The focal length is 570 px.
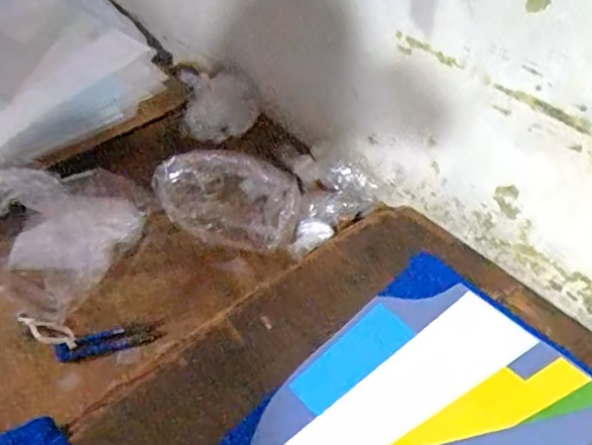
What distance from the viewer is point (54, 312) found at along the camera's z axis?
2.248 feet

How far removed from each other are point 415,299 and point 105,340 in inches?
14.93

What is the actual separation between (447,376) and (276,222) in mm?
298

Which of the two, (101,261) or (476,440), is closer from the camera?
(476,440)

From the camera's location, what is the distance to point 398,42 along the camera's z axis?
70.5 cm

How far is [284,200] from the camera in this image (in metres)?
0.798

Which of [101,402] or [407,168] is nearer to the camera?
[101,402]

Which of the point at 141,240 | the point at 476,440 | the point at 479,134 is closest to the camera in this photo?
the point at 476,440

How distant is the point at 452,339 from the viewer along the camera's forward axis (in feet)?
2.237

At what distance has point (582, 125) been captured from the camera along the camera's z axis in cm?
59.5

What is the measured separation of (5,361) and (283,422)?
1.080 feet

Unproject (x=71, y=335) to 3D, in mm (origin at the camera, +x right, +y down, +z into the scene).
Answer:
(-268, 135, 680)

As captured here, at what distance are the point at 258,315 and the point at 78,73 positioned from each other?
19.37 inches

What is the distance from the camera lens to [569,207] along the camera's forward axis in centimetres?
66.7

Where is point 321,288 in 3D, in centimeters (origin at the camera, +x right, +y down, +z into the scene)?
(3.1, 8.2, 72.2)

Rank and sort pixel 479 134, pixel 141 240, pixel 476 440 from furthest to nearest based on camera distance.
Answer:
pixel 141 240 → pixel 479 134 → pixel 476 440

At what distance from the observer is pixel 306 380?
24.72 inches

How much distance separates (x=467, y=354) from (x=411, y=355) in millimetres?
66

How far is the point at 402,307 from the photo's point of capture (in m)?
0.705

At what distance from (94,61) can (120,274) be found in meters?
0.369

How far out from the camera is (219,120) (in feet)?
3.016

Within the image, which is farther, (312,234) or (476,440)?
(312,234)

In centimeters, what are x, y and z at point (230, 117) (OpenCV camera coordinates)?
(-10.6, -17.0, 92.3)
